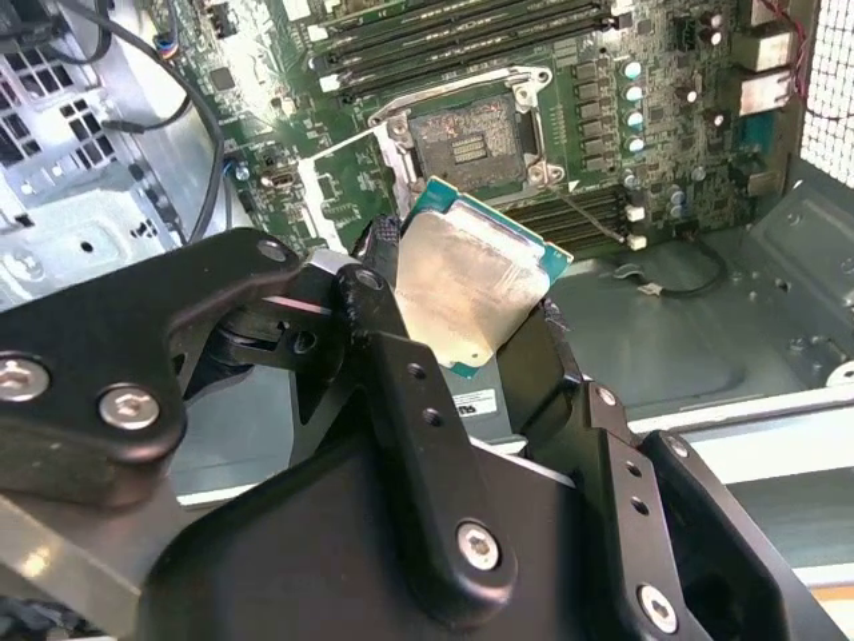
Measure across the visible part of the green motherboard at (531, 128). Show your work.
Physical size ≈ 30.6 cm
Opposite edges: (223, 128), (779, 128)
Apparent size = 779 - 223 = 556 px
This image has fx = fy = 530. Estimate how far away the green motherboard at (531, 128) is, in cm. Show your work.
Distance = focal length × physical size / apparent size = 530 × 30.6 / 556 = 29.2 cm
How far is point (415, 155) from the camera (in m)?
0.304
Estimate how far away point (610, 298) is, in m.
0.317
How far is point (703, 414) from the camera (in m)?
0.221
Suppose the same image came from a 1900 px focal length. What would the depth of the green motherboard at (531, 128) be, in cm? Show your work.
Distance = focal length × physical size / apparent size = 1900 × 30.6 / 556 = 104.6 cm
